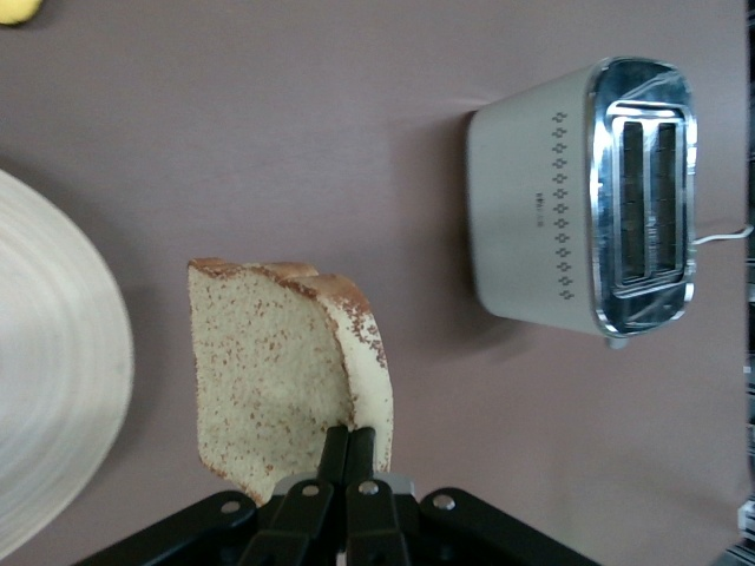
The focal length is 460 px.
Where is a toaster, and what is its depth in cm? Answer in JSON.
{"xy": [584, 201], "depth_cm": 38.7}
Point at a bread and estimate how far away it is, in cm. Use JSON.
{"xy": [284, 372], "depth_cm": 16.5}
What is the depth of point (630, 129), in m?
0.40
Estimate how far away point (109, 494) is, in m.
0.38
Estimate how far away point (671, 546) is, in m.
0.81
